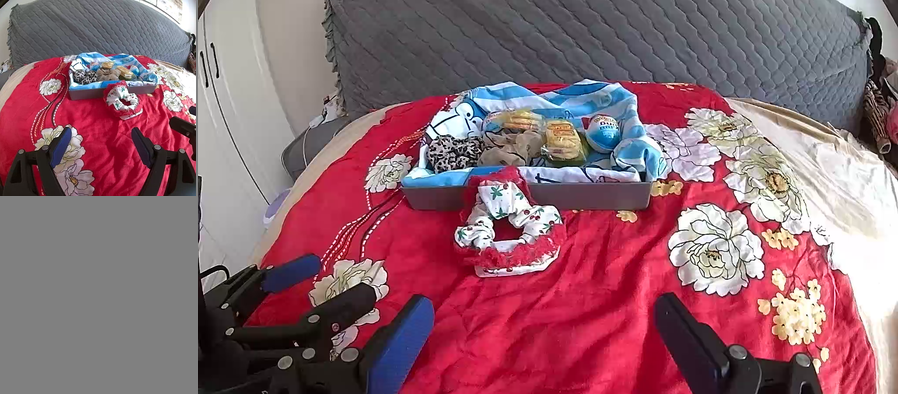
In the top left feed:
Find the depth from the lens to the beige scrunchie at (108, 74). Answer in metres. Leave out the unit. 0.29
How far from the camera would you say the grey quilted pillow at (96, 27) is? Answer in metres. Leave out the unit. 0.52
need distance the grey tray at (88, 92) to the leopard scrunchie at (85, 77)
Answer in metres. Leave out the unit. 0.06
